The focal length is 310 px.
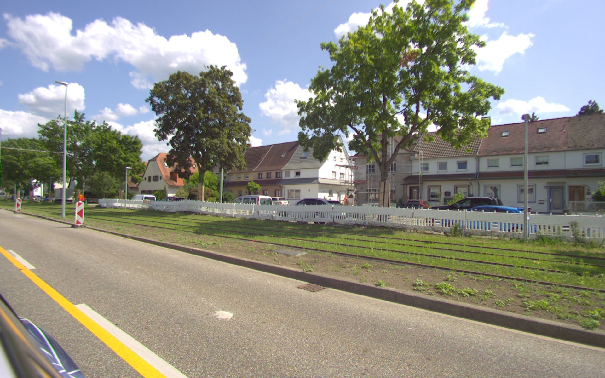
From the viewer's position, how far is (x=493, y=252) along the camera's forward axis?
31.1 feet

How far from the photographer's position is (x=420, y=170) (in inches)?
1278

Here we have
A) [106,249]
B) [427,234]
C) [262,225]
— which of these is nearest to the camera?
[106,249]

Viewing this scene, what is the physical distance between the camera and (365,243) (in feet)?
35.1

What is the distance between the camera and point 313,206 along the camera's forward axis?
19.0 meters

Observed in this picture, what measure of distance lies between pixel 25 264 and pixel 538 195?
32.2 m

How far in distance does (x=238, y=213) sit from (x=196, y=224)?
4.75m

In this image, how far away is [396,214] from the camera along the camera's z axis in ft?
48.8

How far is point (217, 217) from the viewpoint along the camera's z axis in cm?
2323

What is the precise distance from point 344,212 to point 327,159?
4.78m

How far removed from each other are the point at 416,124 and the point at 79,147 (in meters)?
57.7

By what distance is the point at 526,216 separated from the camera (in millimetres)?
11090

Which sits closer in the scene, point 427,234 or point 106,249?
point 106,249

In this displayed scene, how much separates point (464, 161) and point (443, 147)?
324 centimetres

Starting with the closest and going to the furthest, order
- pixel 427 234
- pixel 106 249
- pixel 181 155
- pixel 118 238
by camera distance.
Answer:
1. pixel 106 249
2. pixel 118 238
3. pixel 427 234
4. pixel 181 155

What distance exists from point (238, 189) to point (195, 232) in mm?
38002

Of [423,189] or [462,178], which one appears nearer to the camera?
[462,178]

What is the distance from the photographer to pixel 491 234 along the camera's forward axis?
40.7 ft

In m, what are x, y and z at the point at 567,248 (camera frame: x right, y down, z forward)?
(8.71, 1.91, 10.14)

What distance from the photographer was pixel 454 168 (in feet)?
99.6

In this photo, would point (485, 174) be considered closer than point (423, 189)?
Yes

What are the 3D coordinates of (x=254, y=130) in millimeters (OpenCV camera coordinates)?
(-4113, -5302, 29981)

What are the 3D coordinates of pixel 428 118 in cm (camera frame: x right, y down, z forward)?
(664, -342, 1601)
